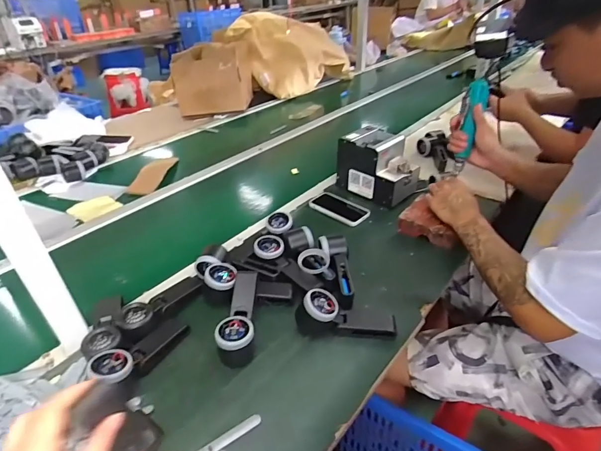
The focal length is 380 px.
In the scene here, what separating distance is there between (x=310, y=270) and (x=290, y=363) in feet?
0.601

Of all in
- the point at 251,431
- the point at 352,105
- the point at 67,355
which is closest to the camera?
the point at 251,431

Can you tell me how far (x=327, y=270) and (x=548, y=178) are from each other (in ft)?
1.638

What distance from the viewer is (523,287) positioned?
0.602 metres

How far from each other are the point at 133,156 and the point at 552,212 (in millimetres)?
1254

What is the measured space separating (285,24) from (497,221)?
1.426 m

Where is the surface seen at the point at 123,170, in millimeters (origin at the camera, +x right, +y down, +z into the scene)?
(-610, -187, 1318)

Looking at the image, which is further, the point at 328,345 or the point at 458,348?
the point at 458,348

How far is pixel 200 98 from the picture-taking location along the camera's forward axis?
1.604 metres

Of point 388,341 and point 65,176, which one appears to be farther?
point 65,176

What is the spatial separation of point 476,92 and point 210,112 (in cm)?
113.5

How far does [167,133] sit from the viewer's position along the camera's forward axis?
5.381 feet

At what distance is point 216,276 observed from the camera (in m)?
0.696

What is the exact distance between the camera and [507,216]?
89.8 cm

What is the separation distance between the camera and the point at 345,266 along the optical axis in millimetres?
727

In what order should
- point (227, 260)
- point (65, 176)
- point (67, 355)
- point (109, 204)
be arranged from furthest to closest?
1. point (65, 176)
2. point (109, 204)
3. point (227, 260)
4. point (67, 355)

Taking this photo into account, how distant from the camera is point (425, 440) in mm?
867

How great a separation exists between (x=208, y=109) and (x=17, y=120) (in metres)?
0.754

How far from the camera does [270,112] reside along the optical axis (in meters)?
1.888

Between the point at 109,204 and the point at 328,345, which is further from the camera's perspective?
the point at 109,204

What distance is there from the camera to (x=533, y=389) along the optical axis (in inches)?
29.80

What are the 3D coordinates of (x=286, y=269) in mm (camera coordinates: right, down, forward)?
(-28, 86, 753)

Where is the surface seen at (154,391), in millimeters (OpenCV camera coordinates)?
(-214, 244, 564)
